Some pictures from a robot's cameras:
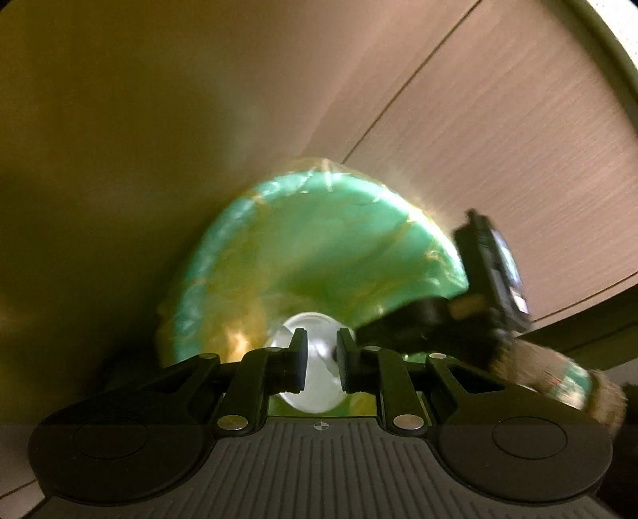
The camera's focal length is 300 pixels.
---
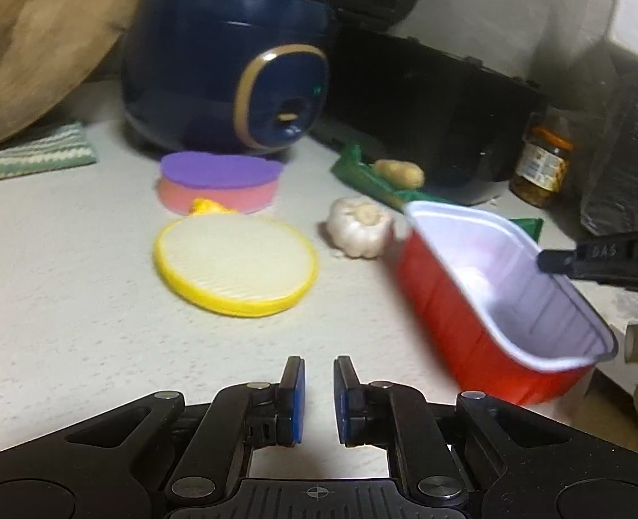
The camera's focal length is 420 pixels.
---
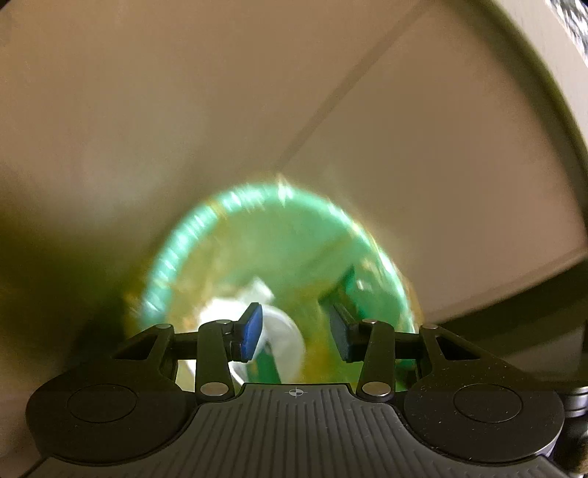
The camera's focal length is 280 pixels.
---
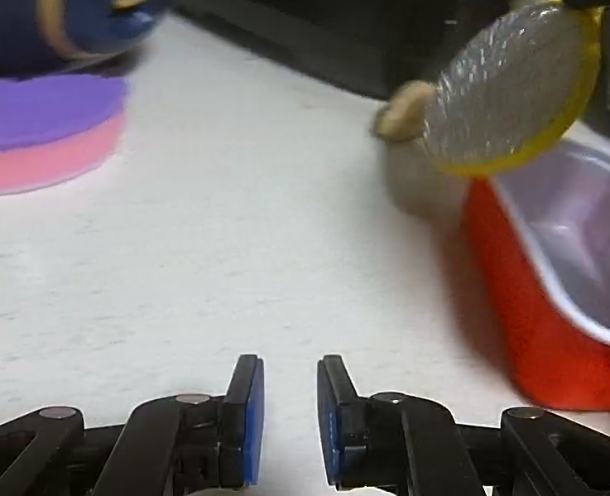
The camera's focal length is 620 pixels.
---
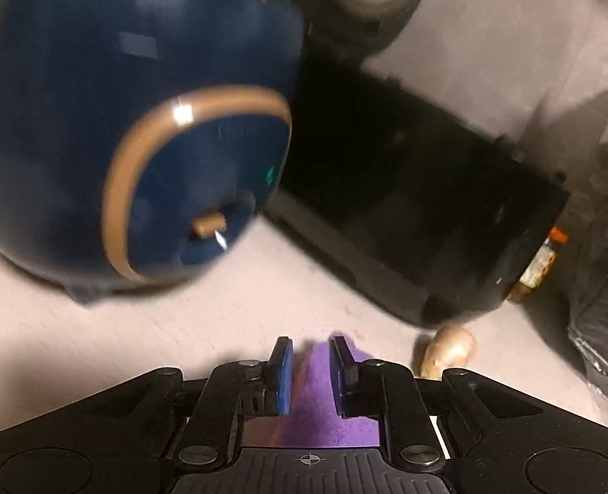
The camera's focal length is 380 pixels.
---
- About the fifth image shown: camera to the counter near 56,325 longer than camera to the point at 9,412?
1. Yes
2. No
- 1
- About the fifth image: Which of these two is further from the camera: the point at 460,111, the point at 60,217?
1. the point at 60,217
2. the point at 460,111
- 2
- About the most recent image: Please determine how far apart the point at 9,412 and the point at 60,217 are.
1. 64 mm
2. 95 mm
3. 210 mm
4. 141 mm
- 2
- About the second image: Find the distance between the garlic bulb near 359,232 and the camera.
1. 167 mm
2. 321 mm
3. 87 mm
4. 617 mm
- 2
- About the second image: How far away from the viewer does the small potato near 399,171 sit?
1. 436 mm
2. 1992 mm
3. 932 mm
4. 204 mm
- 1
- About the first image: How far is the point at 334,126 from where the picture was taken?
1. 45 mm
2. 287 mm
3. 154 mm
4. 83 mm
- 2
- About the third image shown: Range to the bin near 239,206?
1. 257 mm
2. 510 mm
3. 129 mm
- 1
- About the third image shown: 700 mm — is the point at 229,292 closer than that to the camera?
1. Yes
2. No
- 1
